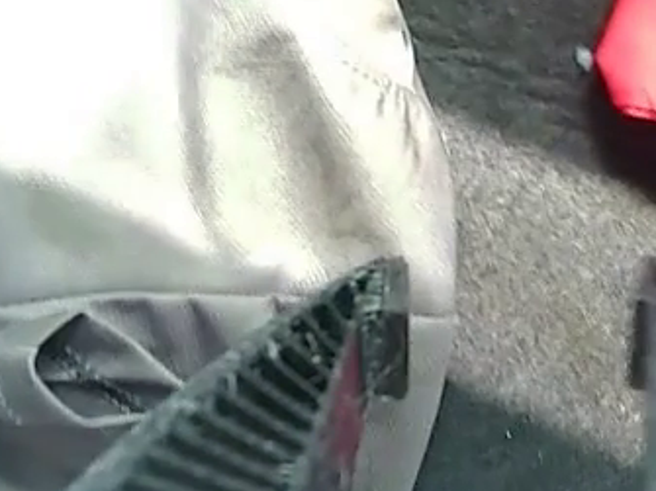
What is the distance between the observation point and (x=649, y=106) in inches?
9.36

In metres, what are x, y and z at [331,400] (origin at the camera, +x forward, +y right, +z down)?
(0.091, 0.001, 0.015)

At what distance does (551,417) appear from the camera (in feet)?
0.848

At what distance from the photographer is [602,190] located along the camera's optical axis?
10.36 inches

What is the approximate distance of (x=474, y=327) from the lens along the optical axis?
25.6 centimetres

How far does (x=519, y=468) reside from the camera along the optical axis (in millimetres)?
257

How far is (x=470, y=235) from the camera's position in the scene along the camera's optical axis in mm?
257

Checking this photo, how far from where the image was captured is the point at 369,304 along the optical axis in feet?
0.351

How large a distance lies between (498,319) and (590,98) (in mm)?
73

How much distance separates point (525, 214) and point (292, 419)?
18.6 cm

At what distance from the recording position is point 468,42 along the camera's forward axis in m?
0.260

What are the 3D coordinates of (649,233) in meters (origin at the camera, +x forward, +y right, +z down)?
(0.264, 0.098, -0.003)

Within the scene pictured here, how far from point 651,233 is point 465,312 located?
2.51 inches

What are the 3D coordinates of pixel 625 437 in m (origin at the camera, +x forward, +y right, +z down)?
(0.261, 0.087, 0.056)

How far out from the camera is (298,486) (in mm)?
79
